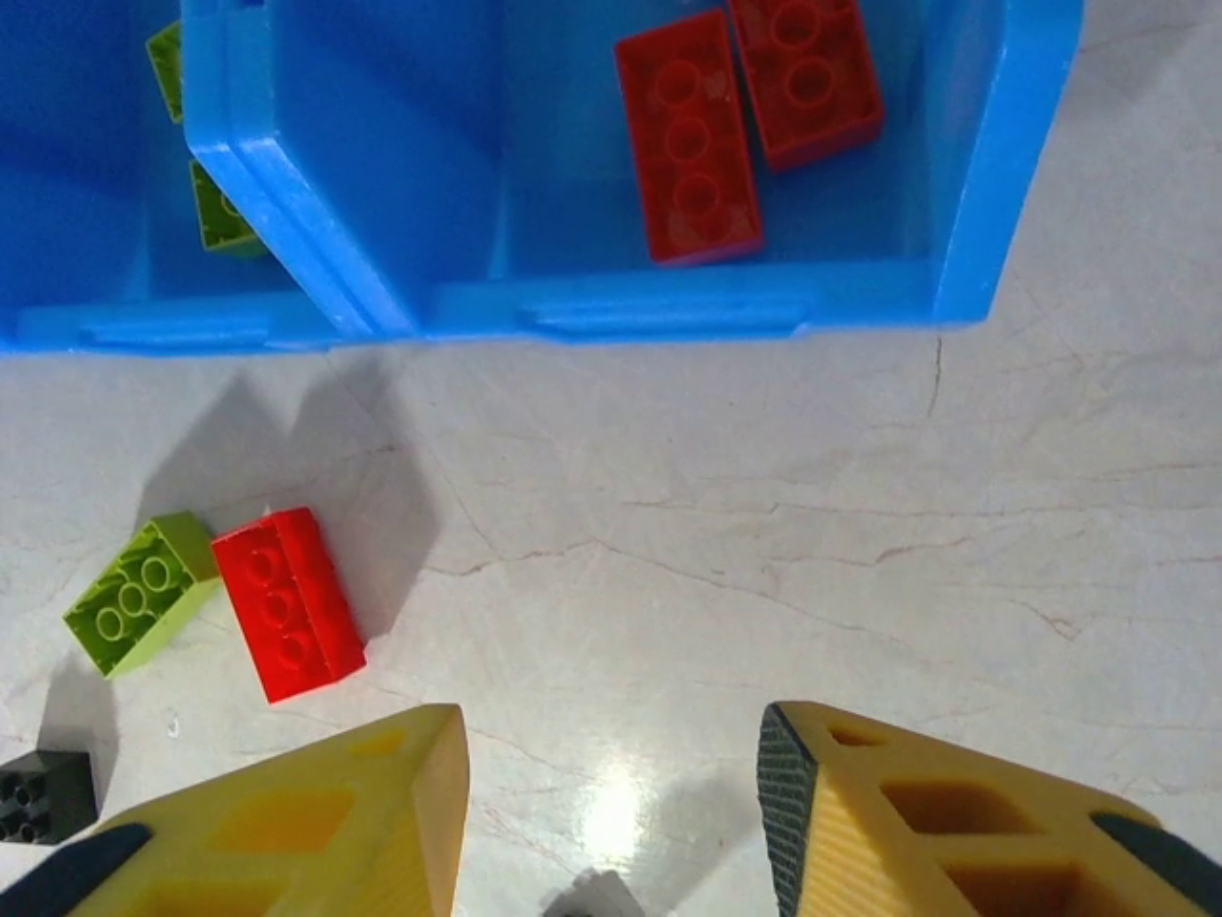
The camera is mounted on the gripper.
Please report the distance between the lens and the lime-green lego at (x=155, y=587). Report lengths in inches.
Measured from the camera, the lime-green lego at (x=155, y=587) is 11.2 inches away.

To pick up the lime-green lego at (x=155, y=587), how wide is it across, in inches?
The real width of the lime-green lego at (x=155, y=587) is roughly 1.4 inches.

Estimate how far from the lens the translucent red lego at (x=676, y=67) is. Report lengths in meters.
The translucent red lego at (x=676, y=67) lies at roughly 0.210 meters from the camera.

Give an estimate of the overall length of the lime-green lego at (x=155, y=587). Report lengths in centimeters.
The longest side of the lime-green lego at (x=155, y=587) is approximately 6.8 centimeters.

